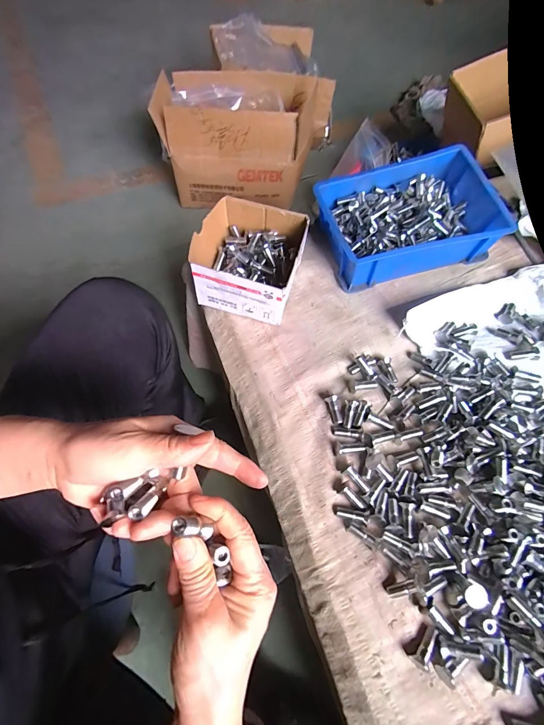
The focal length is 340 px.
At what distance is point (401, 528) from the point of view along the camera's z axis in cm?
36.9

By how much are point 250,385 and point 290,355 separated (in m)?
0.071

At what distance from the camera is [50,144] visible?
130.4 cm

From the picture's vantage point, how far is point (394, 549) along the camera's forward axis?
0.360 m

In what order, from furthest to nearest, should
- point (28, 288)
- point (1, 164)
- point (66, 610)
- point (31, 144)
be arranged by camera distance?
point (31, 144)
point (1, 164)
point (28, 288)
point (66, 610)

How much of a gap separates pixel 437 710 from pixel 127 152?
164.6cm

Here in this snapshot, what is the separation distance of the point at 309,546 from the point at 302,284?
14.47 inches

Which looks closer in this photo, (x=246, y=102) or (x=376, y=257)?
(x=376, y=257)

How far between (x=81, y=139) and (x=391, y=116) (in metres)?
1.257

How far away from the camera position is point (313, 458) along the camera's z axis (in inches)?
16.13

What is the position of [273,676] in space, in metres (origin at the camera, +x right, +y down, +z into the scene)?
(0.002, 0.521, 0.566)

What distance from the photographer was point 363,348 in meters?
0.487

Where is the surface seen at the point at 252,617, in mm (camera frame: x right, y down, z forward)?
(-12, 154, 206)

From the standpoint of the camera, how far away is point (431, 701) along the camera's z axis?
0.312 m

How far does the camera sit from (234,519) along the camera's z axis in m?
0.224

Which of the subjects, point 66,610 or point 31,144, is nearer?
point 66,610

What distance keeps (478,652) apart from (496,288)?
474mm

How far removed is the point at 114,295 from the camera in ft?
1.236

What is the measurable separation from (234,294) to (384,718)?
1.529 feet

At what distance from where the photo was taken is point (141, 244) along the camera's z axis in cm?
102.0

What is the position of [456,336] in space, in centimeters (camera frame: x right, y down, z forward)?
(27.2, -3.8, 50.2)

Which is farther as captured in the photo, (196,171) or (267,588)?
(196,171)

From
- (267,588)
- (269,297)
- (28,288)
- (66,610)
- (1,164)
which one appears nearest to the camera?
(267,588)
